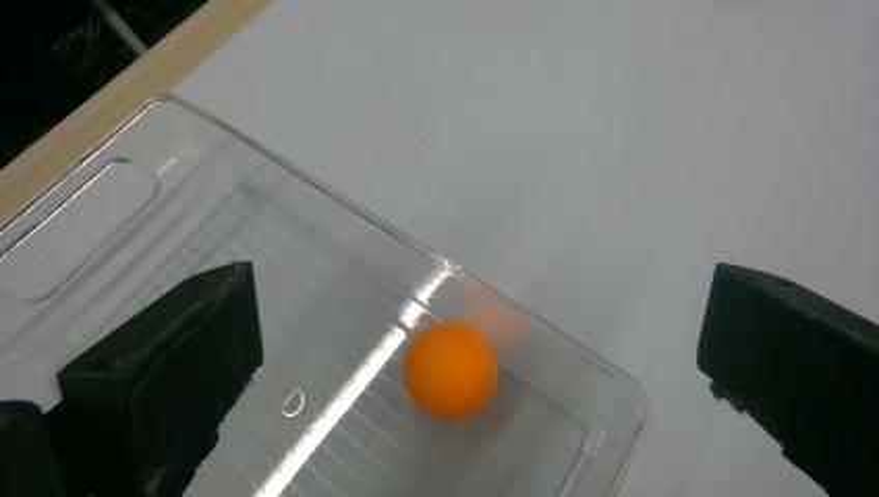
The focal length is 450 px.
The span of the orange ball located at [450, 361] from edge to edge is 3.9 cm.
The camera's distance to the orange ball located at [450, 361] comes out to 18.2 cm.
